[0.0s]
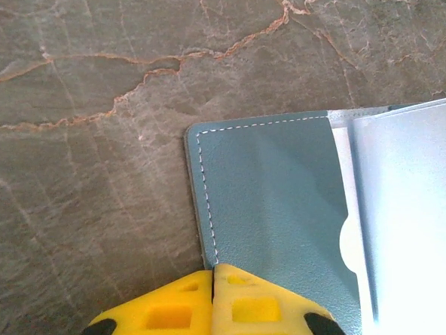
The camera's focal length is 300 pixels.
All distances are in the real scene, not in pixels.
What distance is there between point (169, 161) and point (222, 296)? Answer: 42 mm.
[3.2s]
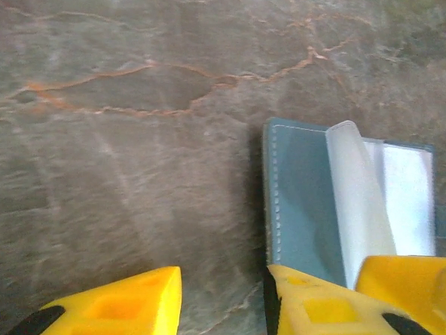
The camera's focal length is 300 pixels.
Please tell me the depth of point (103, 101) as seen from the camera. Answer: 90 mm.
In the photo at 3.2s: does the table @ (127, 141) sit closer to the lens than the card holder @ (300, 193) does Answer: Yep.
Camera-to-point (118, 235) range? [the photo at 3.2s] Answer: 88 mm.
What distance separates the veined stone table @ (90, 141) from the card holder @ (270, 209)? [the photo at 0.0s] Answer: 62 mm.
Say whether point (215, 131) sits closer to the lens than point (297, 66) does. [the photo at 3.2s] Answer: Yep.
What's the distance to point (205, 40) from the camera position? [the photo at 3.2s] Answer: 114 mm.
